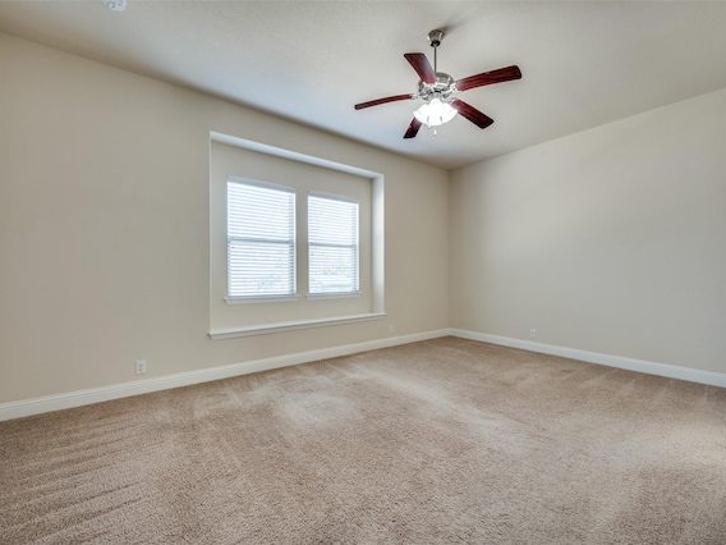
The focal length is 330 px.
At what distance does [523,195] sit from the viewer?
5040 mm

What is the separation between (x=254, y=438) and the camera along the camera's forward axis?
2419 millimetres

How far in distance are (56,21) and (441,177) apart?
5111 millimetres

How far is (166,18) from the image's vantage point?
2.54 metres

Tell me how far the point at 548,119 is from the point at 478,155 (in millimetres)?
1380

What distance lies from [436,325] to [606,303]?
264 cm

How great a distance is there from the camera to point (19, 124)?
2.82m

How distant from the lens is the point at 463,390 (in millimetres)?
3307

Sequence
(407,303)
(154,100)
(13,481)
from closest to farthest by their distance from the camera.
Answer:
(13,481)
(154,100)
(407,303)

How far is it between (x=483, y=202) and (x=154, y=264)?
4822 millimetres

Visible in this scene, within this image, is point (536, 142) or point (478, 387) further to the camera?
point (536, 142)

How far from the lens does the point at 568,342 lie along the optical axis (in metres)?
4.52

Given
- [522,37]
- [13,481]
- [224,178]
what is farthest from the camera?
[224,178]

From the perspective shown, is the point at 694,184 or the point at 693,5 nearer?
the point at 693,5

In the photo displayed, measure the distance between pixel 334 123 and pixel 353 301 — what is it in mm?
2579

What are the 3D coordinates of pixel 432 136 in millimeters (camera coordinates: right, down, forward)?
(971, -1877, 4522)

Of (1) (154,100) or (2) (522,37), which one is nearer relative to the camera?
(2) (522,37)

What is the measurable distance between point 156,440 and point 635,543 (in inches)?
111

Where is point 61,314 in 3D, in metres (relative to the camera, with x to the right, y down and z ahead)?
(-2.56, 0.35, 2.94)

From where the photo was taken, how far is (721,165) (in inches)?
130

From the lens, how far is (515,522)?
1.54 m

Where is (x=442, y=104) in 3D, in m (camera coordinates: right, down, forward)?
(0.66, -1.38, 2.69)

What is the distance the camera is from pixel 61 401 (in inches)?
115
